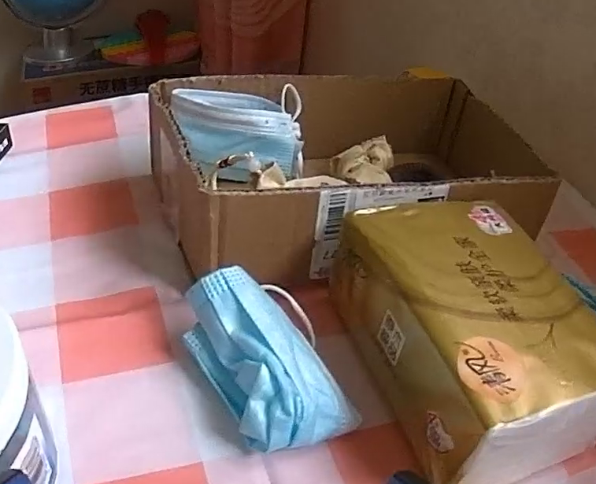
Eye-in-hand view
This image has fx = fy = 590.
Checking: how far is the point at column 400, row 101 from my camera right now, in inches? Around 16.6 inches.
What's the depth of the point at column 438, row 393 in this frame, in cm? Around 22.1 centimeters.
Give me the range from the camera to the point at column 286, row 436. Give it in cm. Around 22.7 centimeters.
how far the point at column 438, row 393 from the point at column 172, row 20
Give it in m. Around 1.163 meters.
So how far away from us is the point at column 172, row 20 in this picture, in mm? Around 1199 millimeters.
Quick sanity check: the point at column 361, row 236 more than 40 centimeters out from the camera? No.
